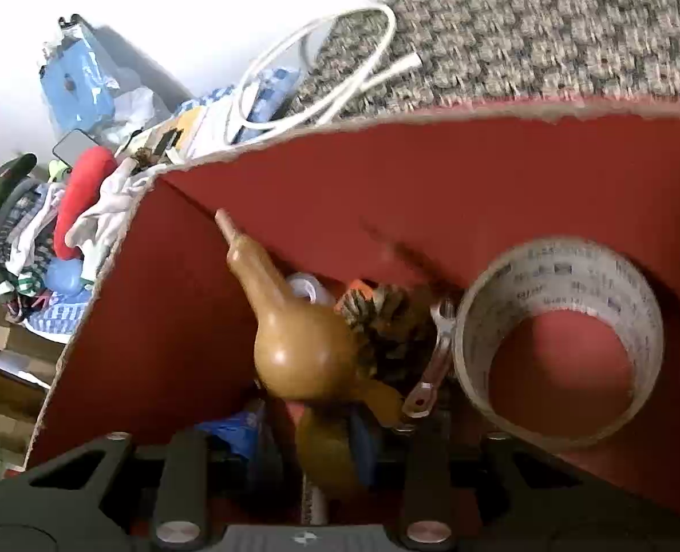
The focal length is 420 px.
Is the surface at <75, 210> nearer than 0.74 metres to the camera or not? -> Yes.
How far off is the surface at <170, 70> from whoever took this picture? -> Approx. 0.675 metres.
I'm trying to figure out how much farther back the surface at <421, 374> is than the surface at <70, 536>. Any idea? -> Approx. 0.151 metres.
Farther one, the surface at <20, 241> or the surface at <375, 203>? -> The surface at <20, 241>.
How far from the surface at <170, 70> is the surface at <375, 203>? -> Approx. 0.683 metres.
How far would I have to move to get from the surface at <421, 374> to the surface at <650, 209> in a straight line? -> Approx. 0.125 metres.
